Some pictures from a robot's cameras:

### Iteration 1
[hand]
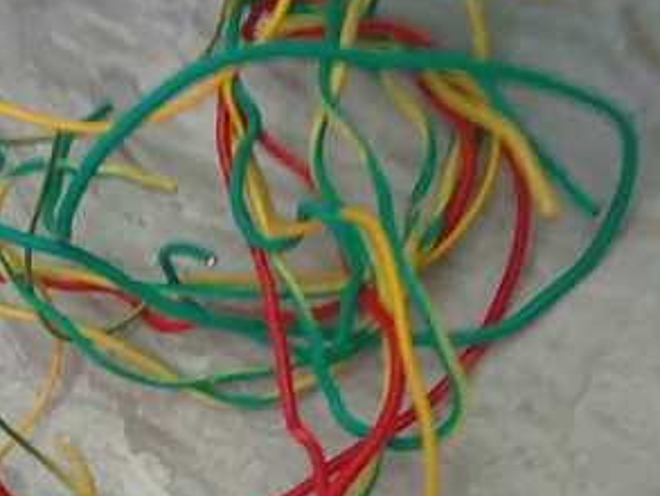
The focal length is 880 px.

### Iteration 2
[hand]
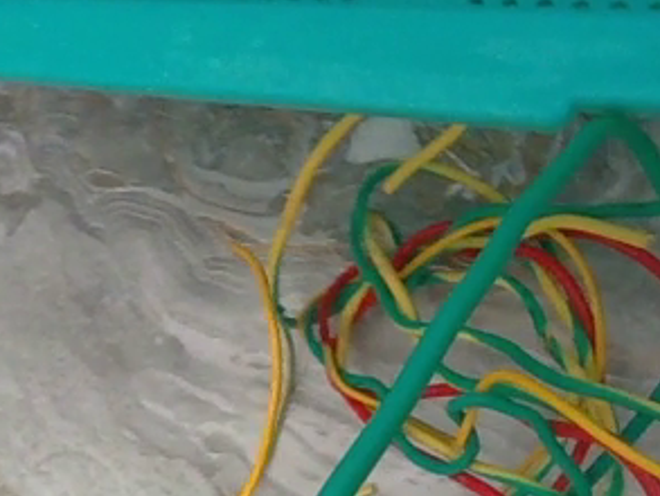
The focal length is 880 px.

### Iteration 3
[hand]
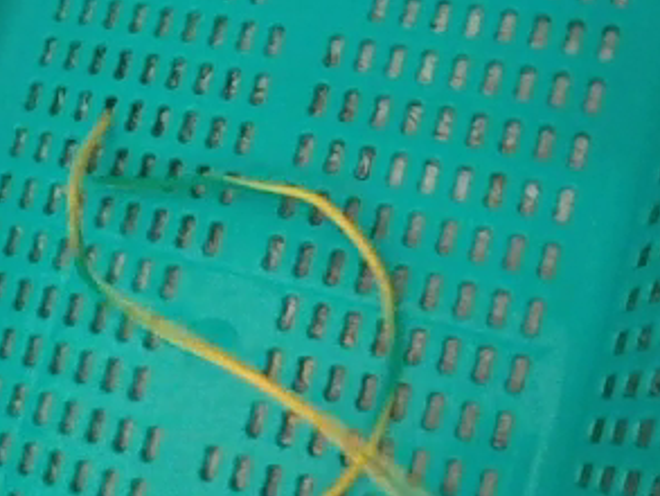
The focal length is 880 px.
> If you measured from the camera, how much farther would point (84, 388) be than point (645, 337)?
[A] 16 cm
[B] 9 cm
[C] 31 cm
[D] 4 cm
[D]
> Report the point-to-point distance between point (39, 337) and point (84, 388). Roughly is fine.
2 cm
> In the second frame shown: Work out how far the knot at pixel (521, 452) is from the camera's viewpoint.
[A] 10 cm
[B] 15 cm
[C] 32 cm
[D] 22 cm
[D]
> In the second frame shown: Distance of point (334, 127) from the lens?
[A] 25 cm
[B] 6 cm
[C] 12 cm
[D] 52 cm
[A]
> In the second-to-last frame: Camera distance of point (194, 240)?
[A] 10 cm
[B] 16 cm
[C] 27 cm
[C]
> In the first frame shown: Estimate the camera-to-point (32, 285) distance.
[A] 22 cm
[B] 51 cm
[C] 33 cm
[A]
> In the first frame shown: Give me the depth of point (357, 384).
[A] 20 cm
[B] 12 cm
[A]
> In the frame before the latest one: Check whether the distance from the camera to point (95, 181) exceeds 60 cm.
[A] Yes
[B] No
[B]
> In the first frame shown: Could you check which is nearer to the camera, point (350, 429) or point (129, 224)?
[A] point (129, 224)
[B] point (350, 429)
[B]
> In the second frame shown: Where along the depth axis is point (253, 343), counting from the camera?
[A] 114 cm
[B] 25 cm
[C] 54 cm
[B]
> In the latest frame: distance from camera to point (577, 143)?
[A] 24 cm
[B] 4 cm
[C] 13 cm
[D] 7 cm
[A]
